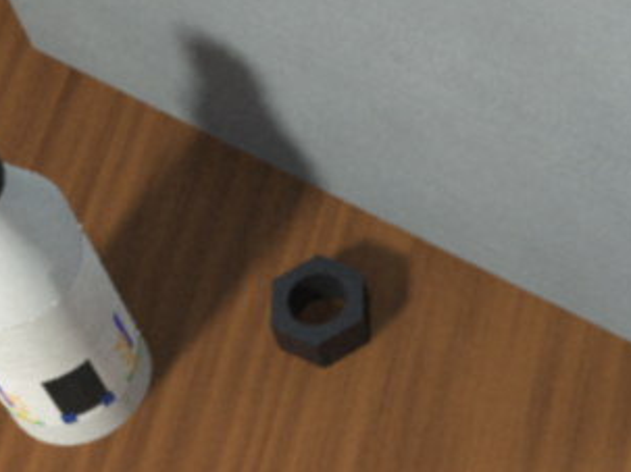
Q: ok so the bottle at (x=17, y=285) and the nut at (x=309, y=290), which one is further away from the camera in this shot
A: Probably the nut.
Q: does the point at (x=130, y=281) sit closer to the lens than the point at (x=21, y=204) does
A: No.
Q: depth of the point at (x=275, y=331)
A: I'd say 615 millimeters.
